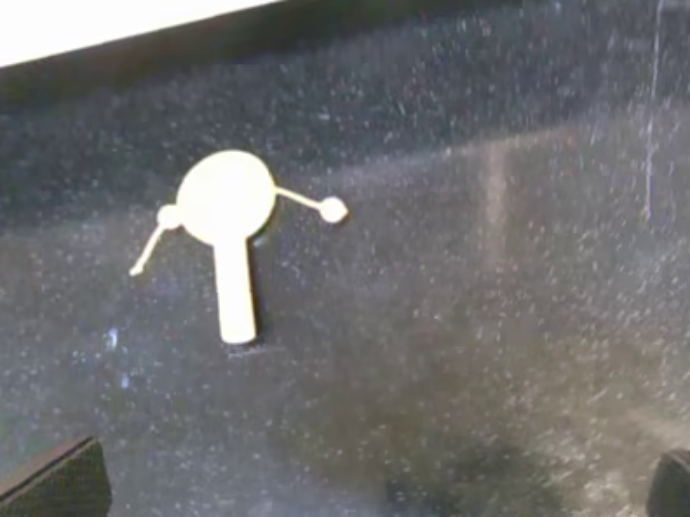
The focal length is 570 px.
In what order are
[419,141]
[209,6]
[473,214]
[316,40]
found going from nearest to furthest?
[209,6] → [473,214] → [419,141] → [316,40]

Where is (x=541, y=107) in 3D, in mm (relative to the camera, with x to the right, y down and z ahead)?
(100, -77, 285)

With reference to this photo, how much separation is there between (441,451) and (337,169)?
14.9 centimetres

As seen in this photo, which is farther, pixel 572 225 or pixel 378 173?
pixel 378 173

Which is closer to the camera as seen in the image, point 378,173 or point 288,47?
point 378,173

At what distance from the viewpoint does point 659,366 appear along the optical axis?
0.761ft

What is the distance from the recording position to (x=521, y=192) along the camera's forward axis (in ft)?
0.894

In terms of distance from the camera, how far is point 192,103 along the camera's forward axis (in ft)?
1.104

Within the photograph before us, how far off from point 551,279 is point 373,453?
0.112 m

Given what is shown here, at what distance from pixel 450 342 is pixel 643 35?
18.8cm

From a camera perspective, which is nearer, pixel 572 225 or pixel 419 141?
pixel 572 225

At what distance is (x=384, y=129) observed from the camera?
0.302 meters

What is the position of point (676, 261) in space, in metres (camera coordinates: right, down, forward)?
(0.148, 0.002, 0.245)

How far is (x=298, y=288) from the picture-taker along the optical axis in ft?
0.926

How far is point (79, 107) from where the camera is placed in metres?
0.355

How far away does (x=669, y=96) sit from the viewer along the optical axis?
0.892ft

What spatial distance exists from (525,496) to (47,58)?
37.5cm

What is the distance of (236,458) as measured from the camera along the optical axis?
0.261m

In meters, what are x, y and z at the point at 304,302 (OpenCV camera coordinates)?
(-0.019, 0.021, 0.279)

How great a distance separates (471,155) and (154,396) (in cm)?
19.6

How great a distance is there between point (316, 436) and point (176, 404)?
0.234 feet

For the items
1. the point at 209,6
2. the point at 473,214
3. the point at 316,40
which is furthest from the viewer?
the point at 316,40

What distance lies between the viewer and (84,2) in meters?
0.250
